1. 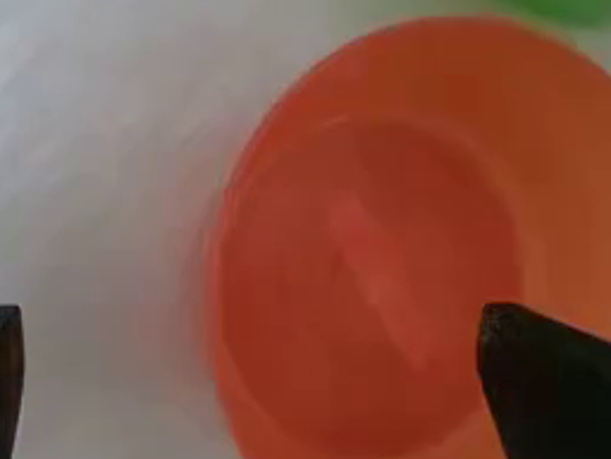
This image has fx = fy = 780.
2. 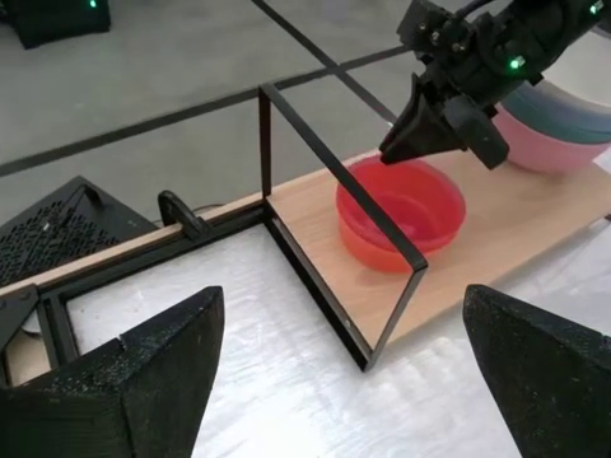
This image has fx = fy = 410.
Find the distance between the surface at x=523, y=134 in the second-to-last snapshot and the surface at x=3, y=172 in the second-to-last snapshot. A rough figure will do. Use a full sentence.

The estimated distance from the surface at x=3, y=172 in the second-to-last snapshot to the surface at x=523, y=134 in the second-to-last snapshot is 130 mm.

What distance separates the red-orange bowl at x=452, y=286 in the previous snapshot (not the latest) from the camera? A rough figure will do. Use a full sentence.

In camera coordinates, the red-orange bowl at x=452, y=286 in the previous snapshot (not the latest) has a depth of 214 mm.

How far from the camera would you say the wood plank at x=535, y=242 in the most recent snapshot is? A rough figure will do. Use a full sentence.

Measured from the camera, the wood plank at x=535, y=242 in the most recent snapshot is 436 mm away.

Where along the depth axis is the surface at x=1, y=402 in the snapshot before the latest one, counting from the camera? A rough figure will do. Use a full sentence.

Measured from the camera, the surface at x=1, y=402 in the snapshot before the latest one is 90 mm away.

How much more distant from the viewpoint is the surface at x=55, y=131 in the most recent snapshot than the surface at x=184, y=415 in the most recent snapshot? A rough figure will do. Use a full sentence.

How much farther the surface at x=55, y=131 in the most recent snapshot is than the surface at x=184, y=415 in the most recent snapshot from the camera: 1663 mm.

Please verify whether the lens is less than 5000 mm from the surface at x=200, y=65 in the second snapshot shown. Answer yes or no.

yes

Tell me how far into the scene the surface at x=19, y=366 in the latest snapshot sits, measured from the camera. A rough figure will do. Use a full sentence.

The depth of the surface at x=19, y=366 in the latest snapshot is 352 mm.

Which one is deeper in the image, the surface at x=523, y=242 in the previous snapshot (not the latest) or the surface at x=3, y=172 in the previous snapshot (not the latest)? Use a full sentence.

Between the surface at x=3, y=172 in the previous snapshot (not the latest) and the surface at x=523, y=242 in the previous snapshot (not the latest), the more distant from the lens is the surface at x=523, y=242 in the previous snapshot (not the latest).

